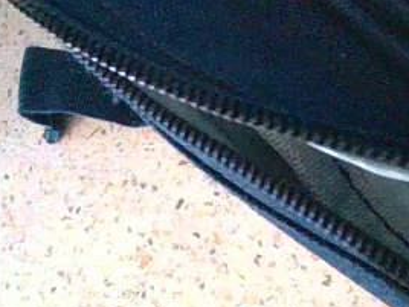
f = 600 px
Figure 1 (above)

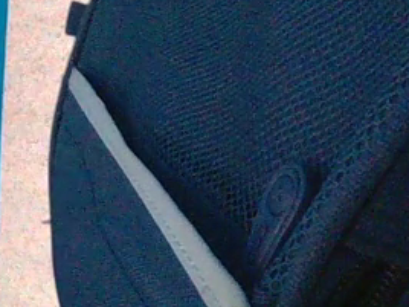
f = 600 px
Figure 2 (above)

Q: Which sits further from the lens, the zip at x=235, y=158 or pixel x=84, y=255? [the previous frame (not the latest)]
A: Ranking pixel x=84, y=255 and the zip at x=235, y=158 by depth, the farther comes out as pixel x=84, y=255.
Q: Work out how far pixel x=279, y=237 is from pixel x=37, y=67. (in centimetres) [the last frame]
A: The actual distance between pixel x=279, y=237 and pixel x=37, y=67 is close to 48.1 cm.
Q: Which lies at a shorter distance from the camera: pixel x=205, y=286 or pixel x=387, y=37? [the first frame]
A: From the camera's viewpoint, the closer of pixel x=205, y=286 and pixel x=387, y=37 is pixel x=387, y=37.
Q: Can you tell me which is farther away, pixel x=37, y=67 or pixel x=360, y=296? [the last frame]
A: Between pixel x=37, y=67 and pixel x=360, y=296, the one lying at greater depth is pixel x=37, y=67.
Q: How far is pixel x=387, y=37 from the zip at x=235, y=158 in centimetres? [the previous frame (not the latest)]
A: The segment joining pixel x=387, y=37 and the zip at x=235, y=158 has a length of 4.1 cm.
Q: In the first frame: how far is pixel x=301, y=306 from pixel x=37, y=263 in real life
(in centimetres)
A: The direct distance between pixel x=37, y=263 and pixel x=301, y=306 works out to 11.2 cm.
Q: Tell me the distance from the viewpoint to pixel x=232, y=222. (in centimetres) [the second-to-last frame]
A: From where the picture was taken, pixel x=232, y=222 is about 20.1 cm away.
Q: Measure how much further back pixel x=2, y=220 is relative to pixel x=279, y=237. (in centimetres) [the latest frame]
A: Pixel x=2, y=220 is farther from the camera than pixel x=279, y=237 by 50.4 cm.
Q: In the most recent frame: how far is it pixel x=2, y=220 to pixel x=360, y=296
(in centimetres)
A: From pixel x=2, y=220 to pixel x=360, y=296 it is 55.2 cm.
